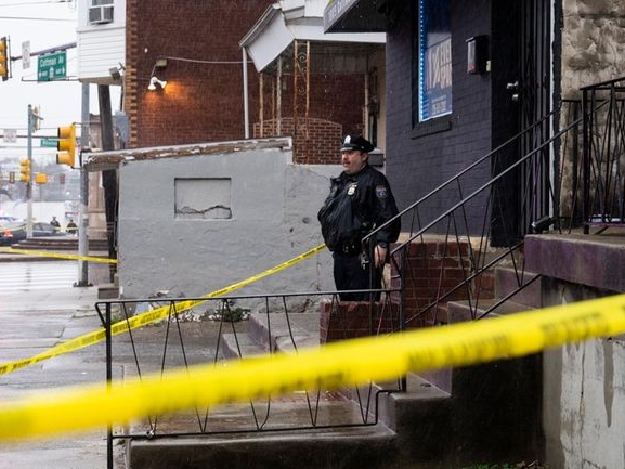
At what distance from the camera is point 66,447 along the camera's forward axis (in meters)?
7.57

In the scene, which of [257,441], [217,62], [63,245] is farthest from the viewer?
[63,245]

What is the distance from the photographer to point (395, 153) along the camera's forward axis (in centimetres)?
1223

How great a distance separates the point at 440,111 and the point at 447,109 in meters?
0.31

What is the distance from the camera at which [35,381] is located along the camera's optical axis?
10412 mm

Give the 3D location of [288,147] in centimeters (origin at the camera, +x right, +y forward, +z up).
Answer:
(-34, 1574, 125)

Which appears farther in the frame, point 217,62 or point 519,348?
point 217,62

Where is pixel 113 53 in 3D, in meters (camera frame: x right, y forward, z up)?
(-5.12, 27.84, 4.65)

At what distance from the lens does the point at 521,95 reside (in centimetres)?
887

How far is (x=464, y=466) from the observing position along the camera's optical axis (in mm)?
6630

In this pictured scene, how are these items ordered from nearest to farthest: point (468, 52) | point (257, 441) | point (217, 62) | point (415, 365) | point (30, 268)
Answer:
point (415, 365) → point (257, 441) → point (468, 52) → point (217, 62) → point (30, 268)

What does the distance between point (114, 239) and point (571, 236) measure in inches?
871

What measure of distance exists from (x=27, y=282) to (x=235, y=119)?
24.9ft

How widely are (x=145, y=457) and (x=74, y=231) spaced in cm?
6710

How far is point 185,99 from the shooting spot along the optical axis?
25.8 metres

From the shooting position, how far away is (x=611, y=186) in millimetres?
7838

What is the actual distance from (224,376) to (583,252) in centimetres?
409

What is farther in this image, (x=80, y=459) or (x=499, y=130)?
(x=499, y=130)

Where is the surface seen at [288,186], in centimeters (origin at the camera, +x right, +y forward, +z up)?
(-34, 1573, 69)

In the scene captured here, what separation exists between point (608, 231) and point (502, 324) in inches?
172

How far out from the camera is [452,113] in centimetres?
1017

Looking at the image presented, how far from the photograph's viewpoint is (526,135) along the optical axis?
29.0 ft

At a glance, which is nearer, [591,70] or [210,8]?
[591,70]
